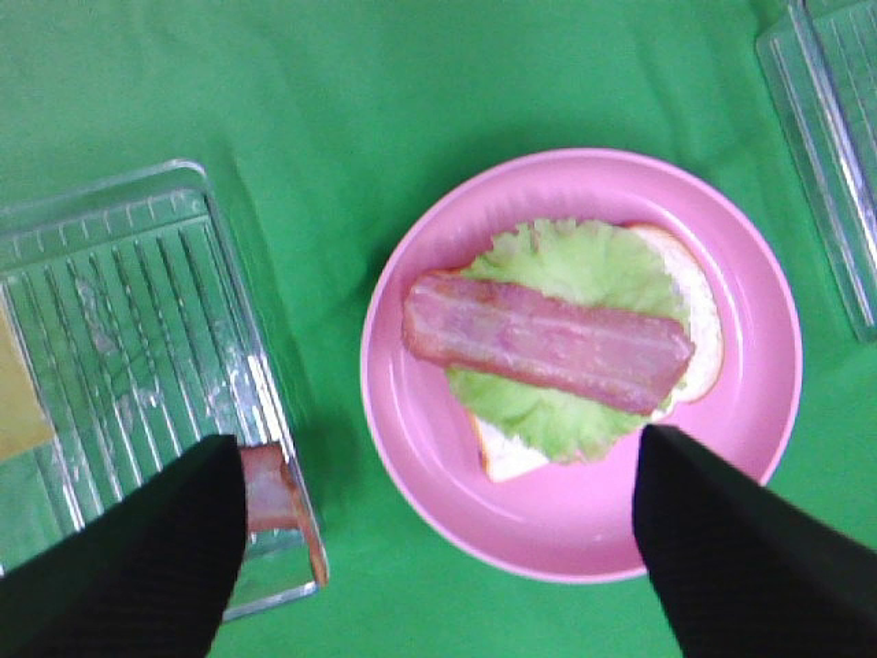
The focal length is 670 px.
Q1. If this image were projected onto a see-through screen, is the lettuce on the left or right for viewers on the projector's side?
A1. Right.

Q2. Is the lettuce lost if only the left half of the frame is kept?
A2. Yes.

